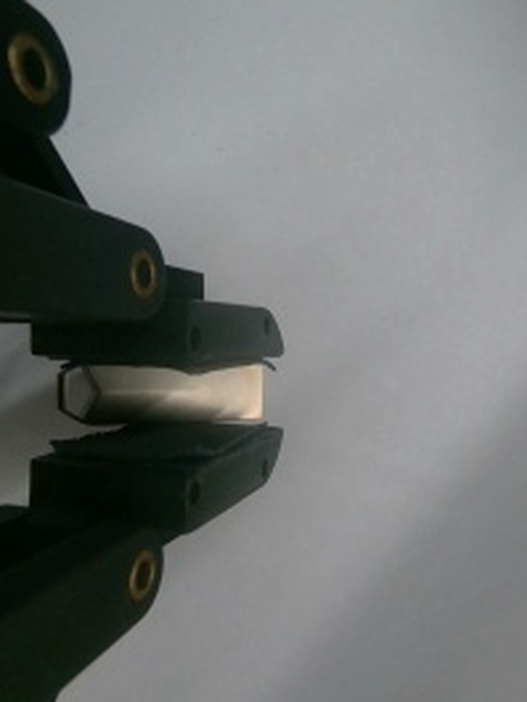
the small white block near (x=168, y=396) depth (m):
0.094
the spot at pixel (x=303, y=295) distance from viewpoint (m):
0.135
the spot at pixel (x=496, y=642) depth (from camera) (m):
0.162
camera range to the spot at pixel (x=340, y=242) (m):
0.142
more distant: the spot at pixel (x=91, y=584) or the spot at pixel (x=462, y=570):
spot at pixel (x=462, y=570)
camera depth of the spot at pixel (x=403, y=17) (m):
0.158
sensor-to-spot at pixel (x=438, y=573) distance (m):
0.153
